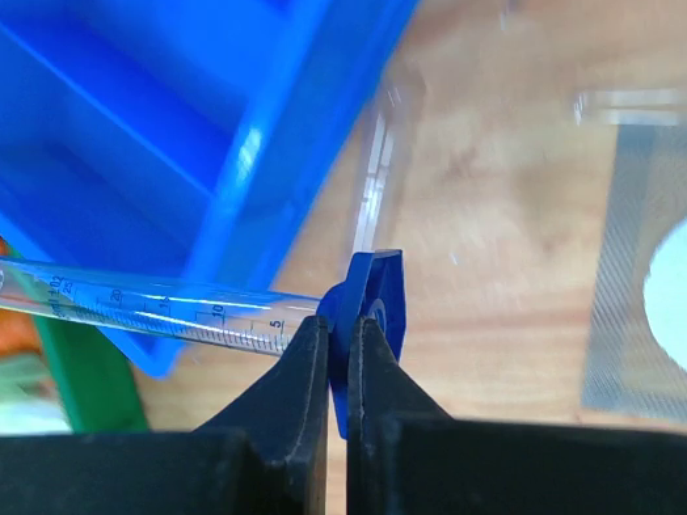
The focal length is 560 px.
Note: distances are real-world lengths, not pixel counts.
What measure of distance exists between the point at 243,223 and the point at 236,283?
0.172 feet

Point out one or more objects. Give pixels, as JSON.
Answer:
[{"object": "clear graduated cylinder", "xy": [142, 303]}]

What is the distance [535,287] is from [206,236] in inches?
5.84

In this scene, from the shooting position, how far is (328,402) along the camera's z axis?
0.323ft

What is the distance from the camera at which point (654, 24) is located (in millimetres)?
210

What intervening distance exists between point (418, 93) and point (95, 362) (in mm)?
279

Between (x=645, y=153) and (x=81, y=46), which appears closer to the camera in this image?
(x=645, y=153)

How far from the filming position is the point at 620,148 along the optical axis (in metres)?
0.227

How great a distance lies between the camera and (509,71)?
0.238m

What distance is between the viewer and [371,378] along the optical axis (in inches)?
3.94

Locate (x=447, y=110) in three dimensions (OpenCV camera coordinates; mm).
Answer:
(47, -66, 255)

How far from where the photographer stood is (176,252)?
0.334 m

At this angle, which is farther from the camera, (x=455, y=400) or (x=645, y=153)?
(x=455, y=400)

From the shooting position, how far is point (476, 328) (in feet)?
0.910

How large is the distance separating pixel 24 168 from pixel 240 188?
19.1cm

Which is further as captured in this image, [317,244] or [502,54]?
[317,244]

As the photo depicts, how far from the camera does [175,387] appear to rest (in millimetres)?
398

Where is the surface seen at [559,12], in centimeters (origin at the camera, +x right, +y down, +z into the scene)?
(8.5, -9.7, 22.4)
